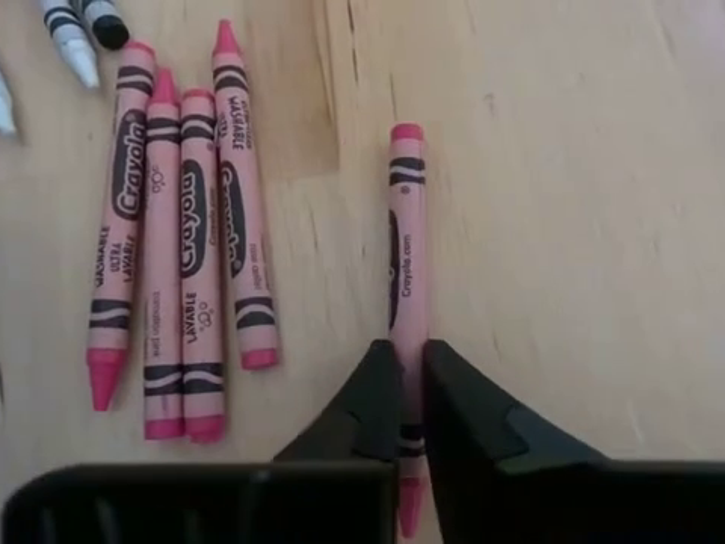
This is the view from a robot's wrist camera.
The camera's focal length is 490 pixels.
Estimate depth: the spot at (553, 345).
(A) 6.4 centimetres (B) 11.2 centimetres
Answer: (B) 11.2 centimetres
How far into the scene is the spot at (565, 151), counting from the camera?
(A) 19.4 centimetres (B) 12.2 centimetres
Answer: (B) 12.2 centimetres
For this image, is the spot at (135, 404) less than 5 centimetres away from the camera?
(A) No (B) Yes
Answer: (A) No
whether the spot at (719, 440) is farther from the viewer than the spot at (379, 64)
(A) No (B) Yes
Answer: (A) No
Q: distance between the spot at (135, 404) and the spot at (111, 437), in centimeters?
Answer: 0.9 centimetres
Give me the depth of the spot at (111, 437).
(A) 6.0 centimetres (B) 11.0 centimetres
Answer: (B) 11.0 centimetres
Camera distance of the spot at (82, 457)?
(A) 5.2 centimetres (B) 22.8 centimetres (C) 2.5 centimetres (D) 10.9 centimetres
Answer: (D) 10.9 centimetres
